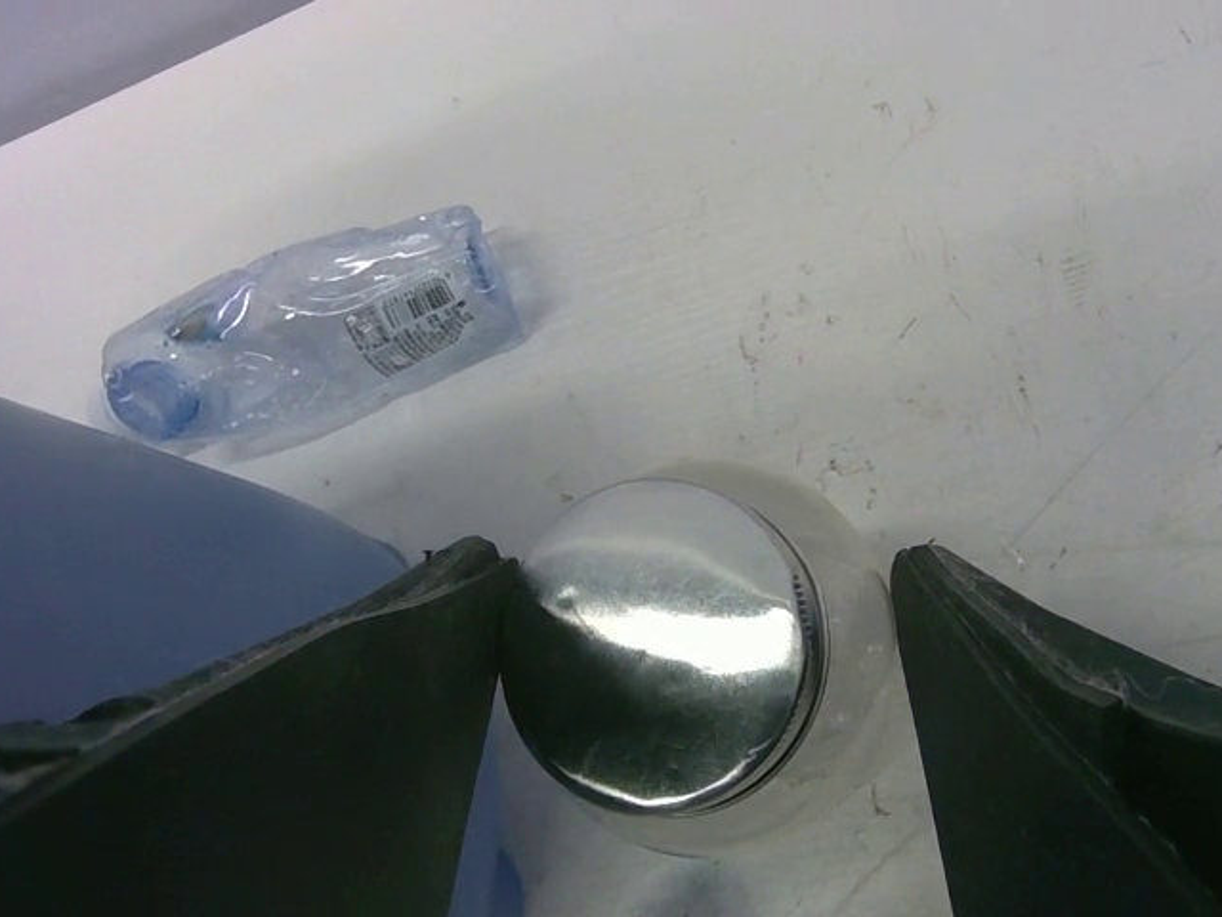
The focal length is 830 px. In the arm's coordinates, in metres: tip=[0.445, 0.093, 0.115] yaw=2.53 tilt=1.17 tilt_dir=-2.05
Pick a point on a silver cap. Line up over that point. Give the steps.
Silver cap: at (665, 639)
Spot straight below the gripper: (701, 558)
Offset right in the picture ≈ 0.002 m
Offset up in the picture ≈ -0.015 m
Picture right, in the arm's axes = (cos(yaw), sin(yaw)) = (cos(2.53), sin(2.53)) = (-0.819, 0.574)
Picture up, in the arm's axes = (-sin(yaw), cos(yaw)) = (-0.574, -0.819)
Move = offset right × picture right + offset up × picture up = 0.002 × (-0.819, 0.574) + (-0.015) × (-0.574, -0.819) = (0.007, 0.013) m
New position = tip + move = (0.445, 0.093) + (0.007, 0.013) = (0.452, 0.106) m
Length of the move = √(0.007² + 0.013²) = 0.015 m
Lined up before the move (within 0.02 m)? 0.015 < 0.02, so yes
